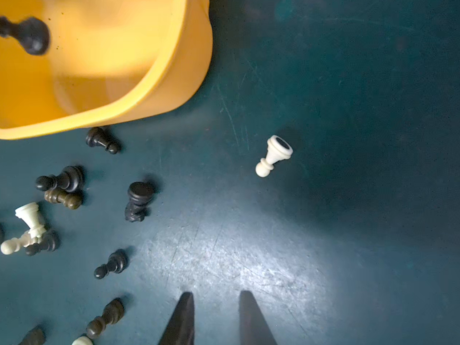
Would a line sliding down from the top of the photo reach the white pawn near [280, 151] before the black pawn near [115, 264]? yes
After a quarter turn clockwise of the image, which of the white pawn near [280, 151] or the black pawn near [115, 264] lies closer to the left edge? the black pawn
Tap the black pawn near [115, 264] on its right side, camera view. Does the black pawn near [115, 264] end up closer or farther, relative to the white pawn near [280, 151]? farther
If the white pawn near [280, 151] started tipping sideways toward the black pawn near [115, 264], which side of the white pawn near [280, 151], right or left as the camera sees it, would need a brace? left
